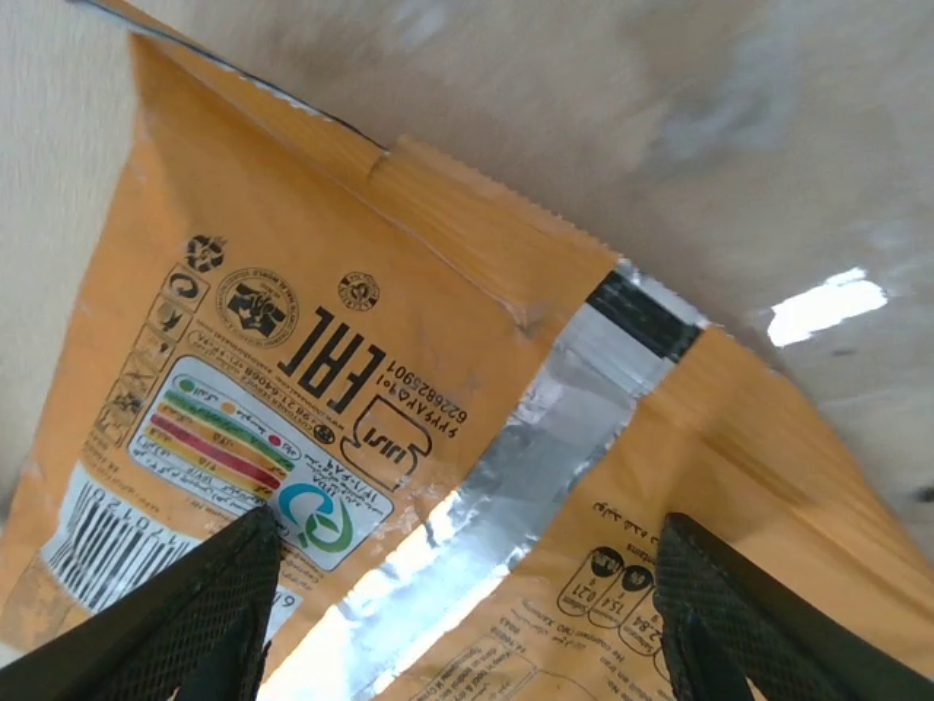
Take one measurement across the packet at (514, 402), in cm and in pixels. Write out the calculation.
Actual size ≈ 12.9 cm
Endpoints: (68, 329), (850, 457)
Size in the image = √((850 - 68)² + (457 - 329)²) = 792 px
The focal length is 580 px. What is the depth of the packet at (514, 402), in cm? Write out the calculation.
Depth = focal length · actual size / size in the image = 580 · 12.9 / 792 = 9.4 cm
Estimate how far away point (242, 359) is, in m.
0.085
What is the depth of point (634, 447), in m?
0.089
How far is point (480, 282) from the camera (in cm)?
8.8
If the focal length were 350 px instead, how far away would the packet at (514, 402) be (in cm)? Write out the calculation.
Depth = focal length · actual size / size in the image = 350 · 12.9 / 792 = 5.7 cm
